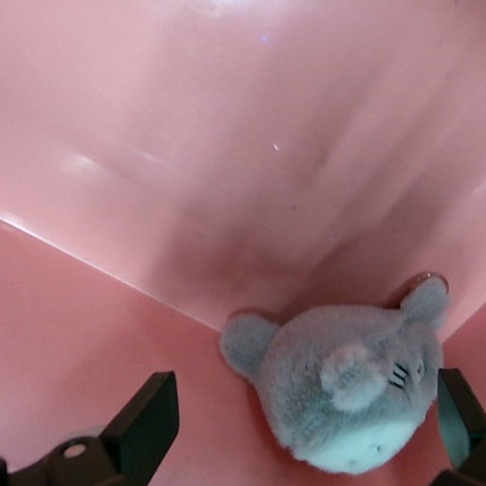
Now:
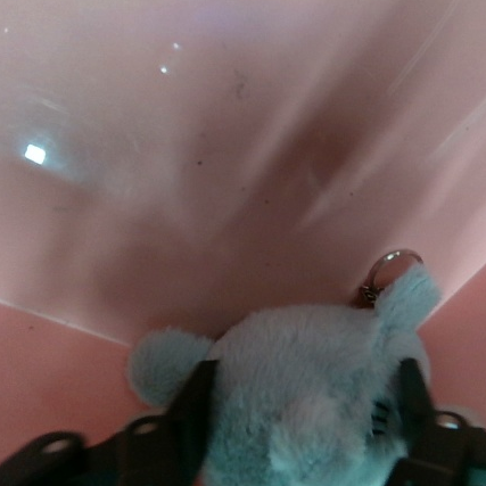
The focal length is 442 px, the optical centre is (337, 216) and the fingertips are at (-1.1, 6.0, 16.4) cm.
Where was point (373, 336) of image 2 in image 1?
[398, 324]
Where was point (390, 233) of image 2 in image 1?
[423, 261]
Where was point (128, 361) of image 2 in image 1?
[220, 335]
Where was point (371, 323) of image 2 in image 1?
[397, 316]
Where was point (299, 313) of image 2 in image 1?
[346, 307]
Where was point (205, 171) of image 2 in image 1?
[297, 213]
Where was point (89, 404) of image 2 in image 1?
[193, 363]
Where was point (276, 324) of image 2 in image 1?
[328, 310]
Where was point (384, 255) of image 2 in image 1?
[417, 276]
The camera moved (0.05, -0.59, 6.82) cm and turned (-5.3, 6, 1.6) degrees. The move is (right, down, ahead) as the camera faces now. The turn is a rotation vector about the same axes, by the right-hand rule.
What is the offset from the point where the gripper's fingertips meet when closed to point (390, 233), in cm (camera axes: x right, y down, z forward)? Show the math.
Same point in image 1: (423, 261)
Lens distortion: small
Corrected for the turn = (423, 261) rotated by (5.3, -6, -1.6) degrees = (376, 218)
Disparity in y = 218 - 233 = -15 px
Pixels from centre = 218 - 216 = 2 px
Depth = (focal length · move down - pixels from centre · move ahead) / disparity = (442 · (-0.59) - 2 · 6.82) / (-15) = (-260.78 - 13.64) / (-15) = -274.42 / (-15) = 18.3 cm
Right of the camera = (x - centre x) · depth / focal length = (390 - 337) · 18.3 / 442 = 2.2 cm
Down from the camera = (y - centre y) · depth / focal length = (233 - 216) · 18.3 / 442 = 0.7 cm
From the fingertips = (right, down, depth) - fingertips = (2.2, 0.7, 18.3) - (-1.1, 6.0, 16.4) = (3.3, -5.3, 1.9) cm
Between the fingers? no
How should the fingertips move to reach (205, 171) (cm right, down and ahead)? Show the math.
Same point in image 1: (297, 213)
Lens distortion: small
Corrected for the turn = (297, 213) rotated by (5.3, -6, -1.6) degrees = (249, 173)
Disparity in x = 249 - 205 = 44 px
Pixels from centre = 249 - 337 = -88 px
Depth = (focal length · move right - pixels from centre · move ahead) / disparity = (442 · 0.05 - (-88) · 6.82) / 44 = (22.1 - (-600.16)) / 44 = 622.26 / 44 = 14.1 cm
Right of the camera = (x - centre x) · depth / focal length = (205 - 337) · 14.1 / 442 = -4.2 cm
Down from the camera = (y - centre y) · depth / focal length = (171 - 216) · 14.1 / 442 = -1.4 cm
From the fingertips = (right, down, depth) - fingertips = (-4.2, -1.4, 14.1) - (-1.1, 6.0, 16.4) = (-3.1, -7.4, -2.3) cm
Between the fingers? no
